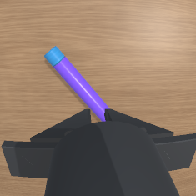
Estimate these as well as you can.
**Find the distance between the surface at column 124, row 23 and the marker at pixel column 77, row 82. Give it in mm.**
75

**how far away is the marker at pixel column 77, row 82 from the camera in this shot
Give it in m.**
0.182

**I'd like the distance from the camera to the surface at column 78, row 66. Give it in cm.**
19.2

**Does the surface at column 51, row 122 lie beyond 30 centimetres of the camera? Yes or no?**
No.

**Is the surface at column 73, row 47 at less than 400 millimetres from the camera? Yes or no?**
Yes.

